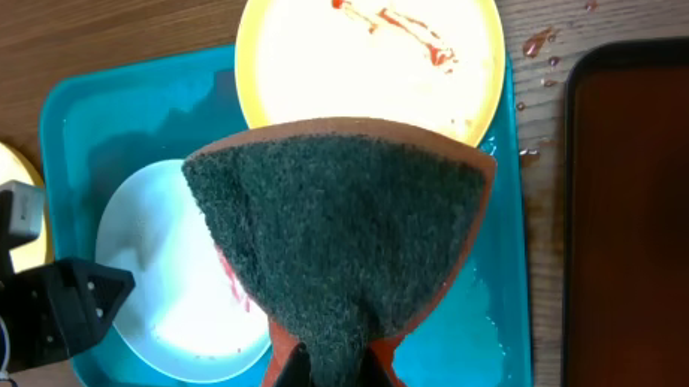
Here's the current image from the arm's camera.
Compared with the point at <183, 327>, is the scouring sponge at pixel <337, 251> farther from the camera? no
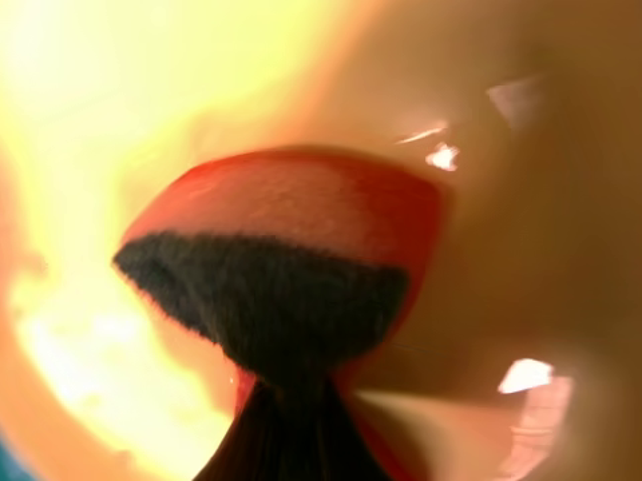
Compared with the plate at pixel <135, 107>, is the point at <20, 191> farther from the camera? yes
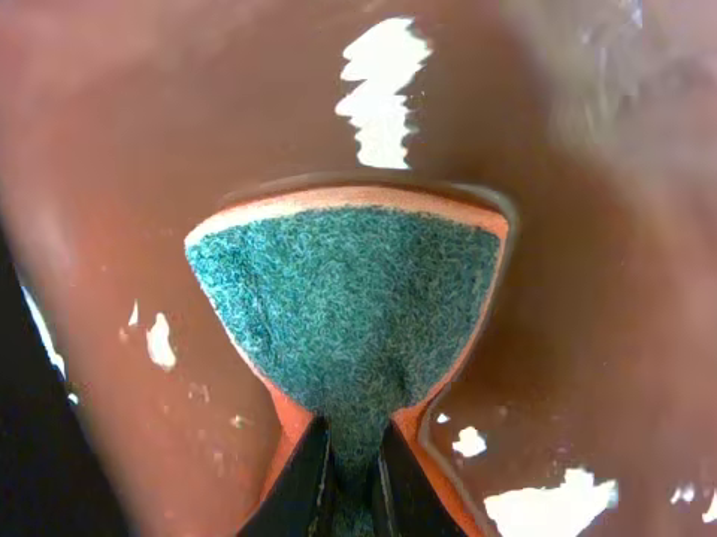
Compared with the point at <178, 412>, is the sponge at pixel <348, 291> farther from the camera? no
